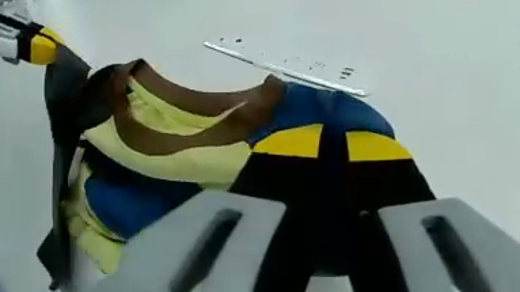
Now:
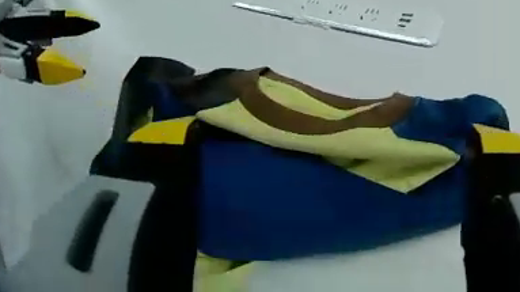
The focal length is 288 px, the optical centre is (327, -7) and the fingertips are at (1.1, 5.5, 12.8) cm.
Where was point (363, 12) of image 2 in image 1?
[312, 64]
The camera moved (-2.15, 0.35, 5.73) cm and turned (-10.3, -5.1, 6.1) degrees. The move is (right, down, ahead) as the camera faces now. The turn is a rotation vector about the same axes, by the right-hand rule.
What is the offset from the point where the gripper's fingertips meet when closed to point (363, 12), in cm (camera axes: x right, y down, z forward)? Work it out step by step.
Same point in image 1: (312, 64)
Lens distortion: small
Corrected for the turn = (312, 64) rotated by (10.3, 5.1, -6.1) degrees = (342, 11)
Parallax in x = 342 - 363 = -21 px
Pixels from centre = 342 - 327 = 15 px
Depth = (focal length * move right - pixels from centre * move ahead) / parallax = (288 * (-2.15) - 15 * 5.73) / (-21) = (-619.2 - 85.95) / (-21) = -705.15 / (-21) = 33.6 cm
Right of the camera = (x - centre x) * depth / focal length = (363 - 327) * 33.6 / 288 = 4.2 cm
Down from the camera = (y - centre y) * depth / focal length = (12 - (-7)) * 33.6 / 288 = 2.2 cm
Offset = (right, down, depth) - fingertips = (4.2, 2.2, 33.6) - (1.1, 5.5, 12.8) = (3.1, -3.3, 20.8) cm
If I closed now, would that point be between the fingertips? no
